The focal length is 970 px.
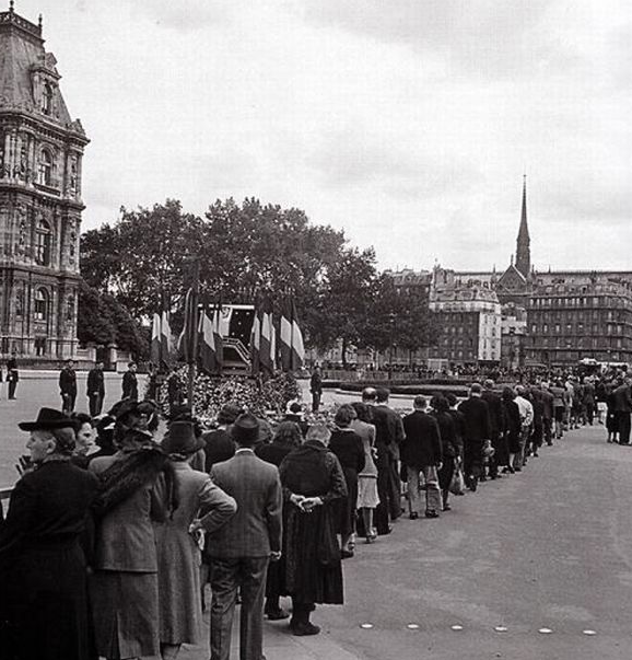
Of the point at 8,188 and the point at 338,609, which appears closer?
the point at 338,609

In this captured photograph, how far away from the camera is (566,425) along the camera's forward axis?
31.8m

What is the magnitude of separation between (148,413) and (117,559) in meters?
0.92

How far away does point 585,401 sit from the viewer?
33.5 m

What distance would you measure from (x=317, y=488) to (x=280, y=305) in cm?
1818

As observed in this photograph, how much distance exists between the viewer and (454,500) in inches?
598

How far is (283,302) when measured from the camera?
25.2 m

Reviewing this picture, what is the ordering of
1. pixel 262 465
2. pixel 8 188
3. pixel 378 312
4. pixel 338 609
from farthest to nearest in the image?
1. pixel 378 312
2. pixel 8 188
3. pixel 338 609
4. pixel 262 465

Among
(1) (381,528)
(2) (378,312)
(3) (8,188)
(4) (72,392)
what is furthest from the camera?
(2) (378,312)

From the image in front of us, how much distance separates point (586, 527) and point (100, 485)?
8.80 m

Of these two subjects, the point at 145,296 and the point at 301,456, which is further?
the point at 145,296

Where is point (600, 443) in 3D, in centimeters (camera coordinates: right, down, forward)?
(777, 310, 2646)

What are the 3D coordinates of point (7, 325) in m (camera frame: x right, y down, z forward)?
(-20.67, -0.29, 64.38)

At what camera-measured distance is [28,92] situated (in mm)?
68191

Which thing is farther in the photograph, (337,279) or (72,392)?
(337,279)

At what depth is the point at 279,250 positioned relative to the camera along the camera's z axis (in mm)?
70095

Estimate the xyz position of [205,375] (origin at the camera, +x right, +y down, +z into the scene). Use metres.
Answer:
(-2.91, 1.20, 25.25)

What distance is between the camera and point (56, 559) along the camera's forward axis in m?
5.09

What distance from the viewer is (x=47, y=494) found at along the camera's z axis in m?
5.06

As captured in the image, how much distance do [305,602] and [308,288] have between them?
64.4 meters

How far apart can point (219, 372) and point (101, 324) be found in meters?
51.9

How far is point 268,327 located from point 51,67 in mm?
53825

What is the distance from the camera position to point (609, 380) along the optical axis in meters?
38.6
